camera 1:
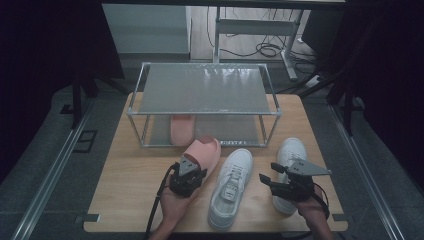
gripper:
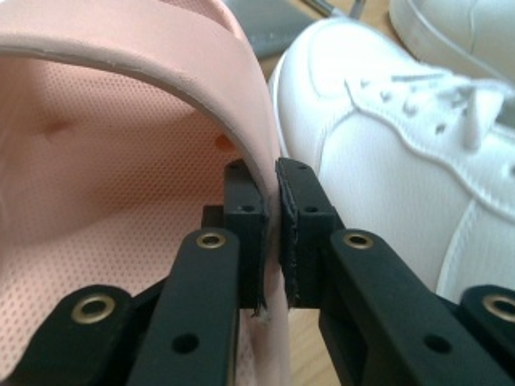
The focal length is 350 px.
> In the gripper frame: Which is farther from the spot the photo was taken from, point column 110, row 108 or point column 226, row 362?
Point column 110, row 108.
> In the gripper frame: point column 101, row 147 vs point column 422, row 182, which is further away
Point column 101, row 147.
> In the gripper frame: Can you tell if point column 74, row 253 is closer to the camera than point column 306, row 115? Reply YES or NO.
YES.
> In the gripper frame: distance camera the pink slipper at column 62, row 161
About 14.8cm.
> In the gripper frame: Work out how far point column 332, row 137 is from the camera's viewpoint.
About 16.3cm.
